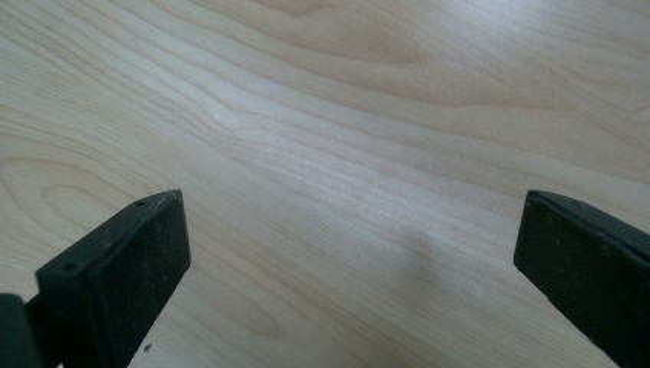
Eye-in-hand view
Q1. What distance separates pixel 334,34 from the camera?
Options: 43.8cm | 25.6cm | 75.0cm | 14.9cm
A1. 14.9cm

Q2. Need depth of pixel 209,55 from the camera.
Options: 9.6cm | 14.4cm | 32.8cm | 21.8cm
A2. 14.4cm

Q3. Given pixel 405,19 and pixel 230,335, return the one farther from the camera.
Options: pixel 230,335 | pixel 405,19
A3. pixel 405,19

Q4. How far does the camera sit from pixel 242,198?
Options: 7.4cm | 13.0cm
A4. 13.0cm

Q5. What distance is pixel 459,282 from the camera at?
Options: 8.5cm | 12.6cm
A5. 12.6cm

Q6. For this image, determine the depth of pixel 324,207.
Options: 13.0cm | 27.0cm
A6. 13.0cm

